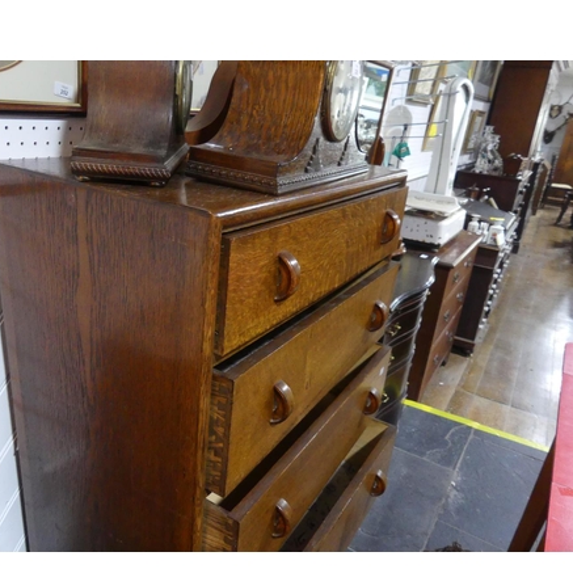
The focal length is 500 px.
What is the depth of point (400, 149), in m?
2.084
